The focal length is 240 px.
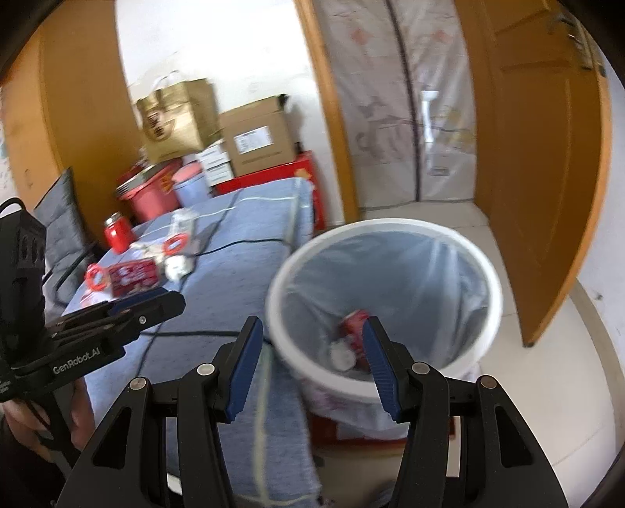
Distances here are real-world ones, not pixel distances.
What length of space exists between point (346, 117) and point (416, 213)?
0.671m

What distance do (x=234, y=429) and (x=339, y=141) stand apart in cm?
102.3

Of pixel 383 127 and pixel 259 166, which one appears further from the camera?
pixel 383 127

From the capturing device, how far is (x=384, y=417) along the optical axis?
0.572 feet

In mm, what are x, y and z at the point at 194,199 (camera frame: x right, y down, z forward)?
(-501, -273, 927)

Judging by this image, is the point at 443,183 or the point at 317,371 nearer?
the point at 317,371

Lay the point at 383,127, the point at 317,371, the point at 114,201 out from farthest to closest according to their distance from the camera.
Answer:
the point at 383,127
the point at 114,201
the point at 317,371

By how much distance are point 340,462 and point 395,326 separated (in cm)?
43.8

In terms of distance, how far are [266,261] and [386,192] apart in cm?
122.8

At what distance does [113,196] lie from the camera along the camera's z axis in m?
0.787

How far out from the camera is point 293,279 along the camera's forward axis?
0.287 metres

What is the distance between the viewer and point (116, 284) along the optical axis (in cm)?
25.8

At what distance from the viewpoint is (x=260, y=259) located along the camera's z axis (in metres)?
0.315

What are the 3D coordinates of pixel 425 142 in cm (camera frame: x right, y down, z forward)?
(63.4, -66.6, 110.2)

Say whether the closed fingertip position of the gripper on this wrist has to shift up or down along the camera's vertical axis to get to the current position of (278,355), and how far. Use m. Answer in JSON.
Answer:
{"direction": "down", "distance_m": 0.053}

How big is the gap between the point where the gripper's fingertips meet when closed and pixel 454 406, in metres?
0.085

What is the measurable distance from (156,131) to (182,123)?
0.113m

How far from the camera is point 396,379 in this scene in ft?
0.235

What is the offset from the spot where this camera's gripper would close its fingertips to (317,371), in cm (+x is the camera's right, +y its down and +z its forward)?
(0.4, 4.7, 4.3)

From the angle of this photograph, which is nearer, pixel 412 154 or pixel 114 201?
pixel 114 201

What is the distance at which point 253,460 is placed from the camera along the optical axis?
0.441 ft

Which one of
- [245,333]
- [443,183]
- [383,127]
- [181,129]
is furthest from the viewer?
[443,183]

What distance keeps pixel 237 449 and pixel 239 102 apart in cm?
113.0

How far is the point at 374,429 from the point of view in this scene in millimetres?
186

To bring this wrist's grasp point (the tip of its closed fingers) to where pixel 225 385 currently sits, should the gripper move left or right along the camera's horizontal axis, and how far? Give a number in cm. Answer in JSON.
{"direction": "left", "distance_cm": 2.9}

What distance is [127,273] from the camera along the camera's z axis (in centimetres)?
27.3

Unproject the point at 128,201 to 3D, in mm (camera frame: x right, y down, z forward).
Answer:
(-826, -279, 837)
